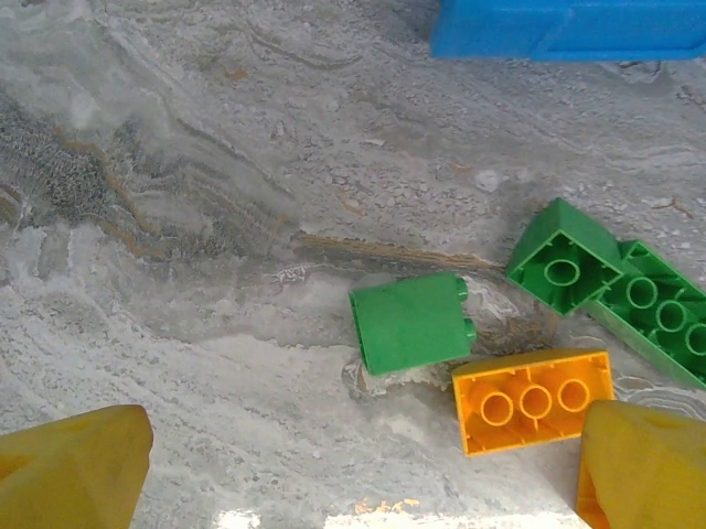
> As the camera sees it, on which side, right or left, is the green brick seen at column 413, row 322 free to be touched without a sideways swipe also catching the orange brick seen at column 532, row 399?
Left
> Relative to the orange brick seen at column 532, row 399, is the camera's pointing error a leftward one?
Yes
